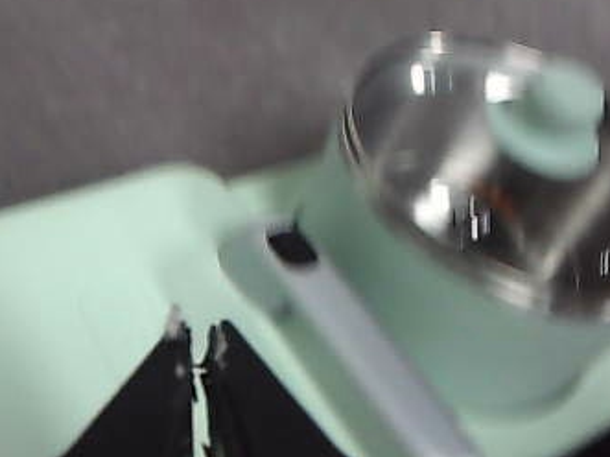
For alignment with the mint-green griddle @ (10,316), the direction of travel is left.
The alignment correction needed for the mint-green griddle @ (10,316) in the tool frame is 0.075 m to the left and 0.102 m down.
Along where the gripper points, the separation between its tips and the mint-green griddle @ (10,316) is 0.174 m.
